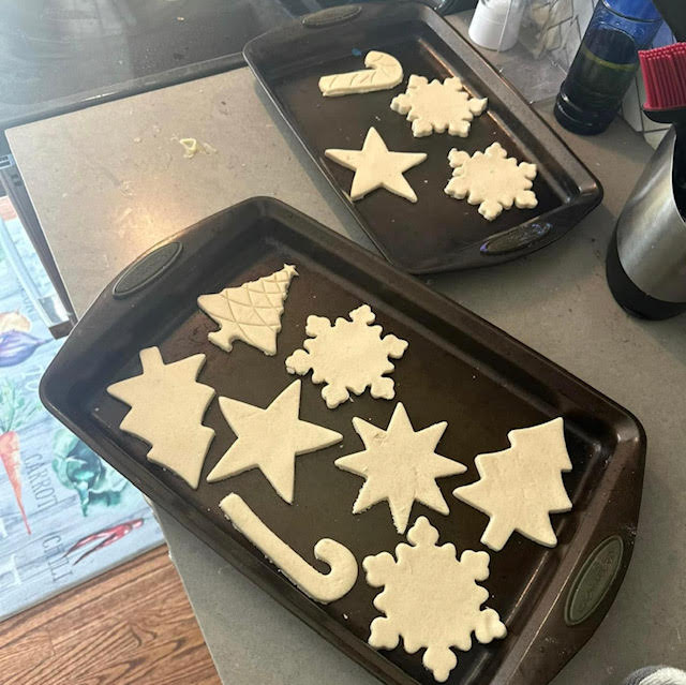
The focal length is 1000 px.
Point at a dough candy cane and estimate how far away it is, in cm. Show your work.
Pixel: (294, 560)
Edge pixels: (219, 505), (349, 589)
Span in pixels = sqrt((349 - 219)^2 + (589 - 505)^2) = 155 px
Actual span: about 10.4 cm
Depth = focal length * actual span / span in pixels = 1000 * 10.4 / 155 = 67.1 cm
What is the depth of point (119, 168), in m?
0.856
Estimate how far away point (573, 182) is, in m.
0.850
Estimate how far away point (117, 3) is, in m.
1.014
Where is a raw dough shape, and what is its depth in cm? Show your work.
Pixel: (168, 412)
Edge pixels: (148, 347), (194, 488)
Span in pixels = sqrt((194 - 148)^2 + (488 - 347)^2) = 148 px
Actual span: about 10.7 cm
Depth = focal length * actual span / span in pixels = 1000 * 10.7 / 148 = 72.3 cm
